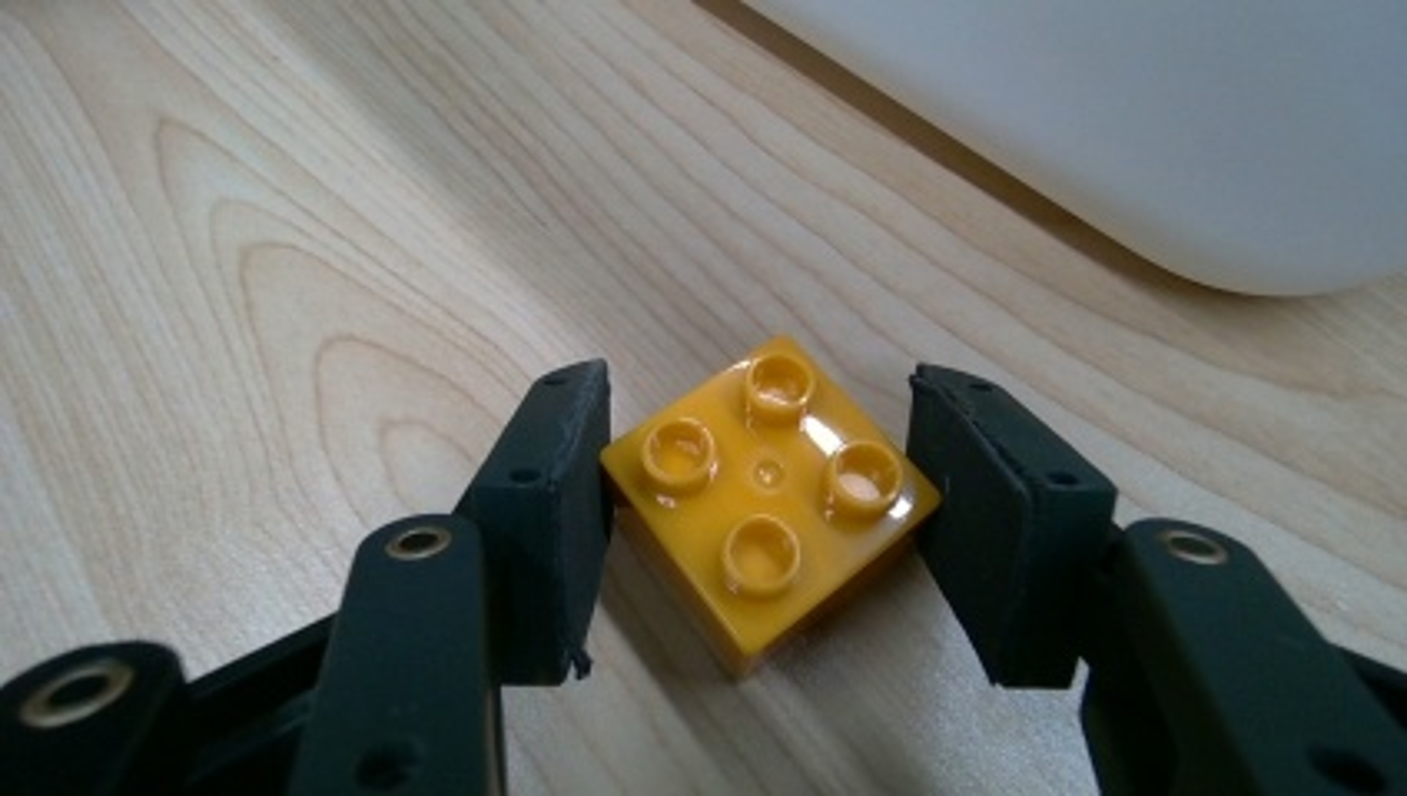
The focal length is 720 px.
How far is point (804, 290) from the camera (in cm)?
13.1
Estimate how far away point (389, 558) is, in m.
0.065
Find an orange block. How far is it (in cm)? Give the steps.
Position in the image: (764, 479)
Endpoints: (681, 398), (840, 589)
Apparent size = sqrt((840 - 681)^2 + (589 - 398)^2) = 249 px
True size ≈ 2.8 cm
Depth = focal length * true size / apparent size = 720 * 2.8 / 249 = 8.1 cm
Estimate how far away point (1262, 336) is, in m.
0.126
